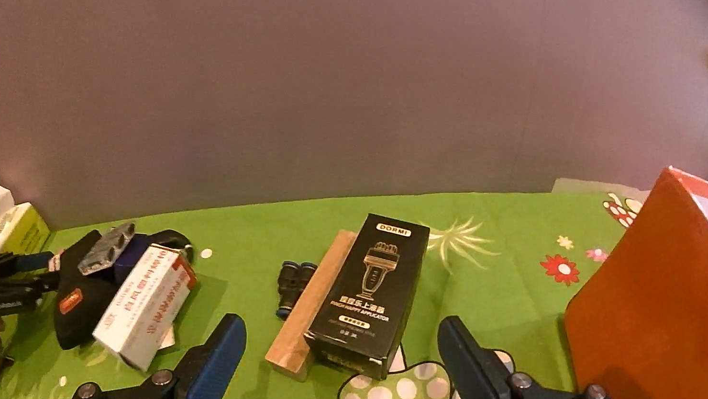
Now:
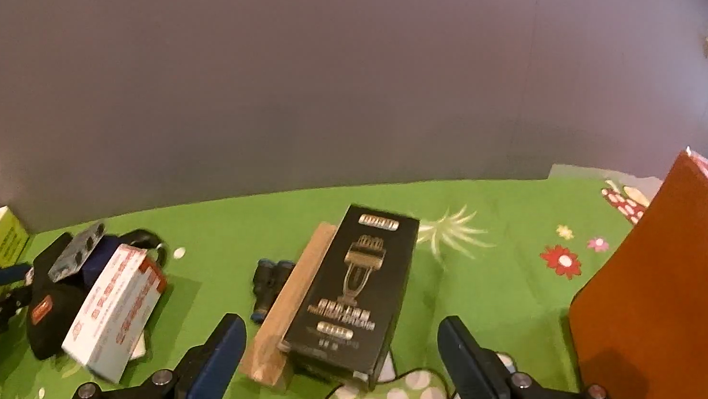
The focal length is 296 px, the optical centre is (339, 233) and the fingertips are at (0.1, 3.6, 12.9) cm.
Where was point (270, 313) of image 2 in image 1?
[295, 309]
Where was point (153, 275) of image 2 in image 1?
[184, 273]
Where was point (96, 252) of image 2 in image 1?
[128, 249]
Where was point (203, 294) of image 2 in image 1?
[229, 292]
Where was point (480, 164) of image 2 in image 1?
[485, 177]
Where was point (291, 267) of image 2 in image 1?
[314, 268]
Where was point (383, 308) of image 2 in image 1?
[396, 305]
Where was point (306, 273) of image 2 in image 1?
[329, 273]
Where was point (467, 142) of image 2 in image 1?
[475, 157]
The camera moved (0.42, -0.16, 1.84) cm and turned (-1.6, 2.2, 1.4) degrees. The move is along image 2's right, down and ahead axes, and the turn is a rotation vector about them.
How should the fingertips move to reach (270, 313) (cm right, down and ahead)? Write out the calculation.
In image 1: (295, 309)
Lens distortion: too large to triangulate
Depth by eye ≈ 13.4 cm
Right of the camera ≈ -3.3 cm
Down from the camera ≈ 3.8 cm
From the fingertips = (right, down, depth) - fingertips = (-3.3, 3.8, 13.4) - (0.1, 3.6, 12.9) = (-3.4, 0.2, 0.5) cm
Between the fingers? maybe
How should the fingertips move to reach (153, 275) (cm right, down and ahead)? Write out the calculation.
In image 1: (184, 273)
Lens distortion: too large to triangulate
Depth by eye ≈ 14.7 cm
Right of the camera ≈ -10.8 cm
Down from the camera ≈ 2.4 cm
From the fingertips = (right, down, depth) - fingertips = (-10.8, 2.4, 14.7) - (0.1, 3.6, 12.9) = (-10.9, -1.2, 1.8) cm
Between the fingers? no
